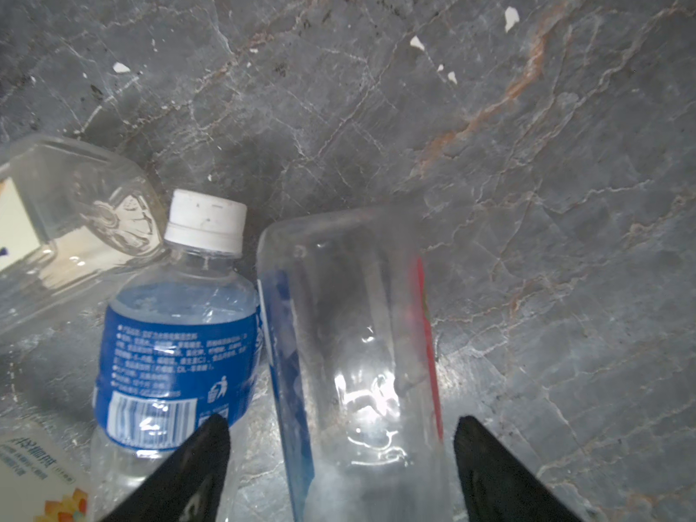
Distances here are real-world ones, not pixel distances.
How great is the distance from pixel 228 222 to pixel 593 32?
196mm

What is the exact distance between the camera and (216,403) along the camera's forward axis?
4.46 inches

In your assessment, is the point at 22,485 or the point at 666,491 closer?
the point at 22,485

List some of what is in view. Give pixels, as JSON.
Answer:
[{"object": "clear bottle", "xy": [351, 353]}]

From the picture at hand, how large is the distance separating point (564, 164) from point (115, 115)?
0.243m

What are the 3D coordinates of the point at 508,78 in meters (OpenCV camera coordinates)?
(0.082, -0.087, 0.151)

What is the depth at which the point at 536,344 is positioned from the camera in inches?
6.21

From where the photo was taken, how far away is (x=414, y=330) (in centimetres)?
15.9

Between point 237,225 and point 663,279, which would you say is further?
point 663,279

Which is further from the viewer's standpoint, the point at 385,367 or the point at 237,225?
the point at 385,367

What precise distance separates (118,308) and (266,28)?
5.75 inches

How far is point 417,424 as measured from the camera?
16.0 centimetres

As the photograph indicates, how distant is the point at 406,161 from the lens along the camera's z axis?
0.155m

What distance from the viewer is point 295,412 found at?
0.158m

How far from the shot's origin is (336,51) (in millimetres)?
154

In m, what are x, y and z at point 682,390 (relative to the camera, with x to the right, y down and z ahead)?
(0.174, 0.063, 0.156)

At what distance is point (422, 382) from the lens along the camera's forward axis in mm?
160

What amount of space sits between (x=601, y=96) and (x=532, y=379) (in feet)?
0.461
